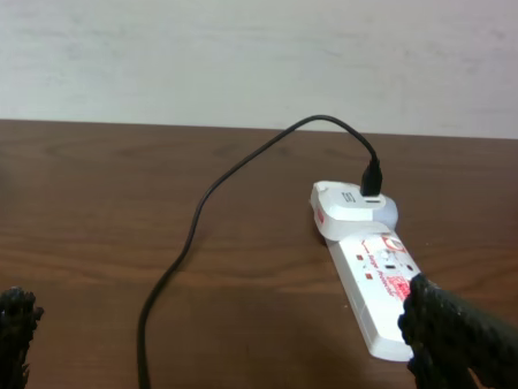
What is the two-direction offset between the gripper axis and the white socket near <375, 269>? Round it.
0.14m to the right, then 0.12m down

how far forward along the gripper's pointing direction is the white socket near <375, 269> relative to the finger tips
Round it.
0.18m

